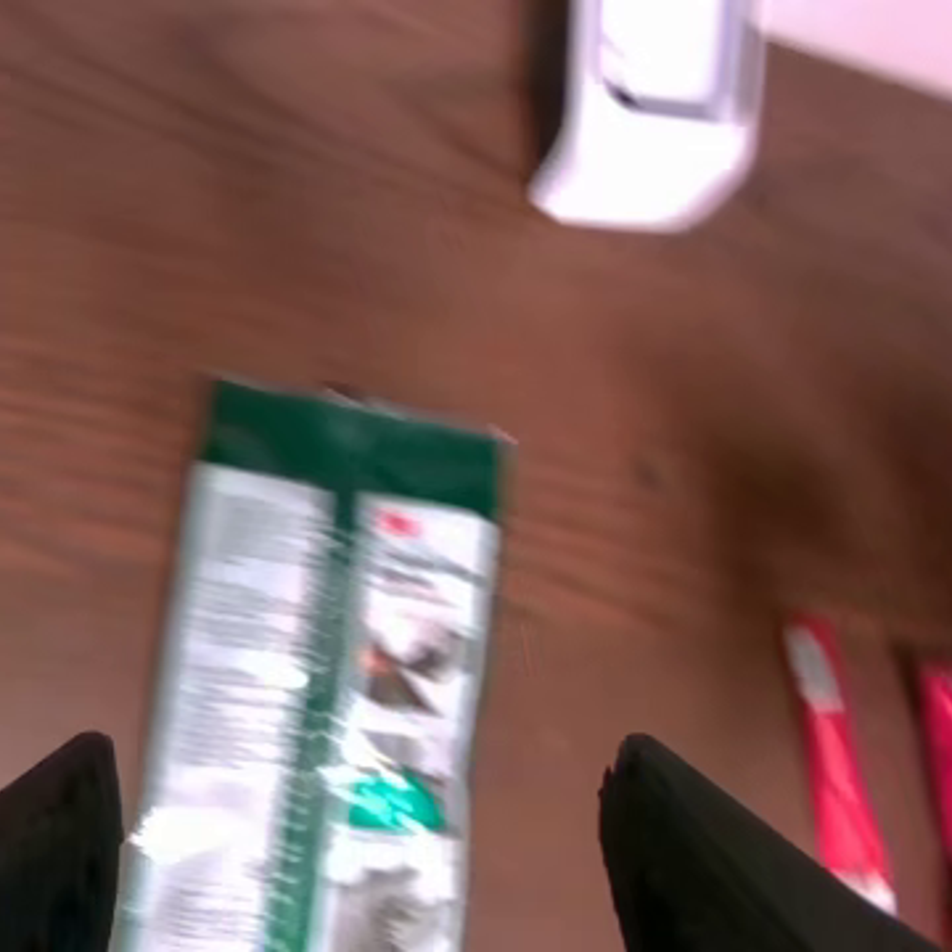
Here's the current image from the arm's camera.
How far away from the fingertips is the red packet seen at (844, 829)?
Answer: about 42.2 cm
